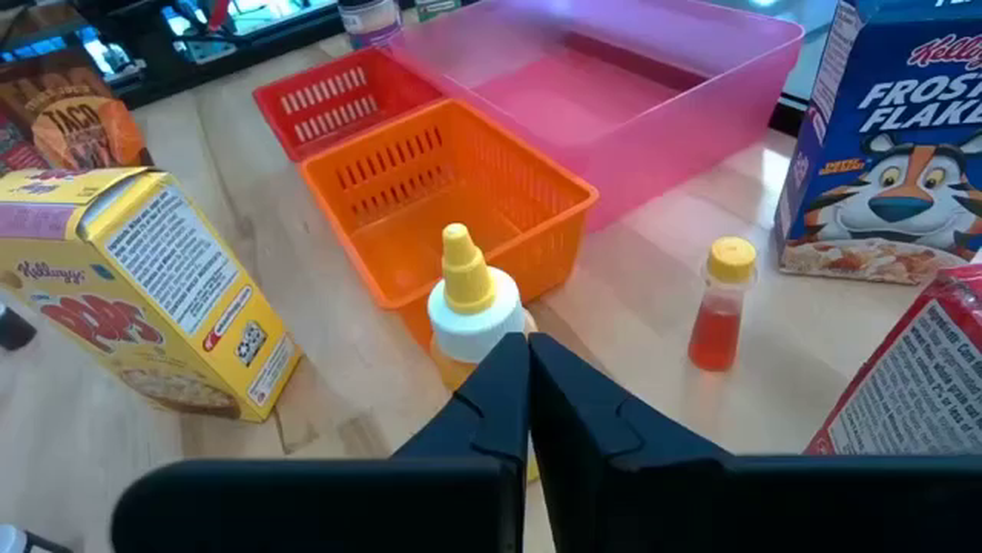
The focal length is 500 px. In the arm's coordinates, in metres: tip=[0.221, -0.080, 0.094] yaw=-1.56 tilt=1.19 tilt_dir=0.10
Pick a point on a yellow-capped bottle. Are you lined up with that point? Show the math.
Yellow-capped bottle: pixel (465, 307)
Where the gripper would land if lowered vertically: (581, 539)
Offset right in the image ≈ -0.020 m
Offset up in the image ≈ 0.028 m
Image right, in the arm's axes = (cos(yaw), sin(yaw)) = (cos(-1.56), sin(-1.56)) = (0.011, -1.000)
Image up, in the arm's axes = (-sin(yaw), cos(yaw)) = (1.000, 0.011)
Move = offset right * image right + offset up * image up = -0.020 * (0.011, -1.000) + 0.028 * (1.000, 0.011) = (0.028, 0.020) m
Goal = tip + move = (0.221, -0.080) + (0.028, 0.020) = (0.249, -0.060) m
Length of the move = sqrt(0.028^2 + 0.020^2) = 0.034 m
Lined up (within 0.02 m)? 0.034 >= 0.02, so no
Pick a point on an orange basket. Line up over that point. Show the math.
Orange basket: pixel (445, 195)
Where the gripper would land if lowered vertically: (581, 539)
Offset right in the image ≈ -0.063 m
Offset up in the image ≈ 0.222 m
Image right, in the arm's axes = (cos(yaw), sin(yaw)) = (cos(-1.56), sin(-1.56)) = (0.011, -1.000)
Image up, in the arm's axes = (-sin(yaw), cos(yaw)) = (1.000, 0.011)
Move = offset right * image right + offset up * image up = -0.063 * (0.011, -1.000) + 0.222 * (1.000, 0.011) = (0.221, 0.065) m
Goal = tip + move = (0.221, -0.080) + (0.221, 0.065) = (0.442, -0.015) m
Length of the move = sqrt(0.221^2 + 0.065^2) = 0.230 m
Lined up before moving (within 0.02 m)? 0.230 >= 0.02, so no
